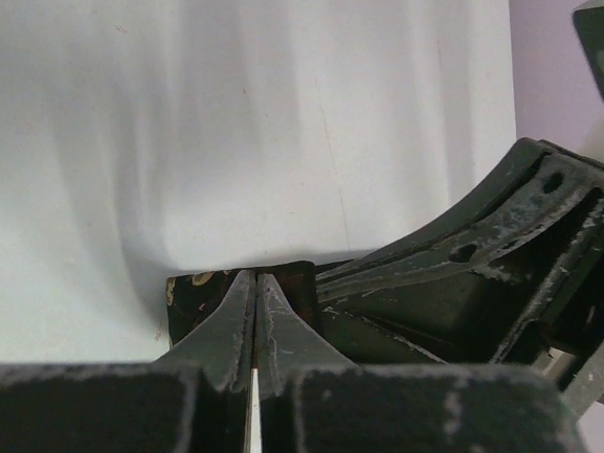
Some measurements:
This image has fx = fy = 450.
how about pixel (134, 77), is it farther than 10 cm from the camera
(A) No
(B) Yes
(B) Yes
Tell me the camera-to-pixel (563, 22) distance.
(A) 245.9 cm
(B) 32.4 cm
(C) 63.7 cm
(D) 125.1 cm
(C) 63.7 cm
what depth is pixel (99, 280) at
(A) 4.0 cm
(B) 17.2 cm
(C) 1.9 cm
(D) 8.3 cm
(B) 17.2 cm
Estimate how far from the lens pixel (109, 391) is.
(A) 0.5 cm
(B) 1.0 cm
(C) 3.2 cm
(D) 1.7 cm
(C) 3.2 cm
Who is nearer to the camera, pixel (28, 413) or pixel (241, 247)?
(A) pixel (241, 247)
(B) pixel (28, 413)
(B) pixel (28, 413)
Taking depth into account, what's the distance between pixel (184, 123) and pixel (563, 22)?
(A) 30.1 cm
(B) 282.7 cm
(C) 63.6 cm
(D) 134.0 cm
(C) 63.6 cm
